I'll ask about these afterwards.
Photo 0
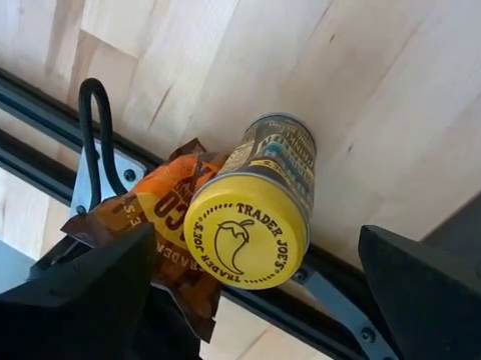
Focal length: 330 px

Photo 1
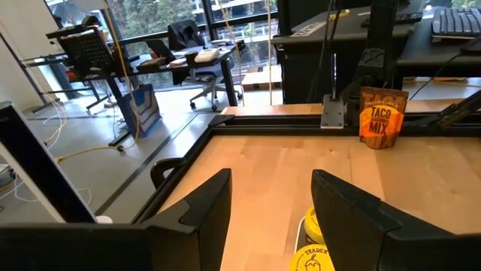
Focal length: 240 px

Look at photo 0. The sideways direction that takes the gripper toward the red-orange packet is left.
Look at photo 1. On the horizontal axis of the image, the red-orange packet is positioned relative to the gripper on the right.
